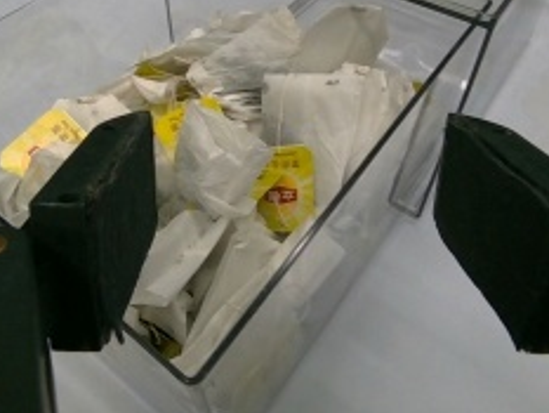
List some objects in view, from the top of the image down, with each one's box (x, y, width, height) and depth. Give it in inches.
1. tea bag packet: [290, 5, 99, 68]; 8.2 in
2. tea bag packet: [186, 7, 116, 87]; 9.0 in
3. tea bag packet: [137, 28, 96, 48]; 9.0 in
4. tea bag packet: [339, 64, 76, 118]; 7.5 in
5. tea bag packet: [262, 73, 101, 137]; 7.7 in
6. tea bag packet: [94, 73, 54, 38]; 8.8 in
7. tea bag packet: [132, 76, 52, 28]; 8.7 in
8. tea bag packet: [52, 94, 78, 38]; 8.4 in
9. tea bag packet: [174, 101, 97, 116]; 6.2 in
10. tea bag packet: [0, 109, 87, 68]; 7.9 in
11. tea bag packet: [14, 142, 61, 70]; 7.3 in
12. tea bag packet: [252, 144, 64, 92]; 7.7 in
13. tea bag packet: [132, 210, 97, 97]; 6.0 in
14. tea bag packet: [184, 215, 96, 132]; 6.6 in
15. tea bag packet: [186, 224, 50, 95]; 6.7 in
16. tea bag packet: [172, 264, 101, 111]; 5.6 in
17. tea bag packet: [139, 290, 54, 55]; 6.3 in

